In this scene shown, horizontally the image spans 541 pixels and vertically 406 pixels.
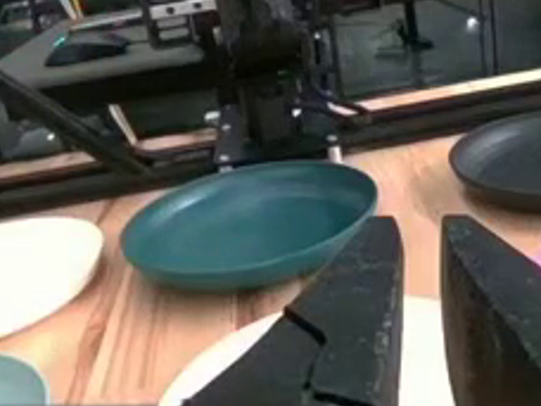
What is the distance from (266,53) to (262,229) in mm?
193

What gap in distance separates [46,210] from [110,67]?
0.38 metres

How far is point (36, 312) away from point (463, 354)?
52.1cm

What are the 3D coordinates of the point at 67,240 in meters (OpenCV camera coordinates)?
(-0.167, 0.030, 0.671)

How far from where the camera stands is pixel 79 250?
653mm

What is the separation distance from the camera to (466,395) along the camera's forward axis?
0.295ft

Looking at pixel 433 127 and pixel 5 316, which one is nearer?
pixel 5 316

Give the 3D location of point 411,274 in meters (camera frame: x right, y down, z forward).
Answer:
(0.097, 0.048, 0.524)

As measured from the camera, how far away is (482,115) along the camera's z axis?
778 mm

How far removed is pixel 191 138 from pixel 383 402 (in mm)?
838

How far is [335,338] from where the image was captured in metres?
0.07

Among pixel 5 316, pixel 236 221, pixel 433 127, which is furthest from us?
pixel 433 127

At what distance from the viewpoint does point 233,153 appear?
2.522ft

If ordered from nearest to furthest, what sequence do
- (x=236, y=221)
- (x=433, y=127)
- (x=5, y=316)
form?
(x=5, y=316) → (x=236, y=221) → (x=433, y=127)

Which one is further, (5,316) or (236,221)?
(236,221)

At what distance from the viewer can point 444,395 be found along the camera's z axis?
1.322ft

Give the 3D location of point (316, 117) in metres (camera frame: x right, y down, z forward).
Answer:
(0.050, -0.089, 0.797)

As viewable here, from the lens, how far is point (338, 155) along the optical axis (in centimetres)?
76.2

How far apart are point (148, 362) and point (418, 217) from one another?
238 millimetres

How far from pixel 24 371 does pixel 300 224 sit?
0.24 meters

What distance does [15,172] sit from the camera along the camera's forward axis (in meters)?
0.88

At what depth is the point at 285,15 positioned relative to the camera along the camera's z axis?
54.7 centimetres
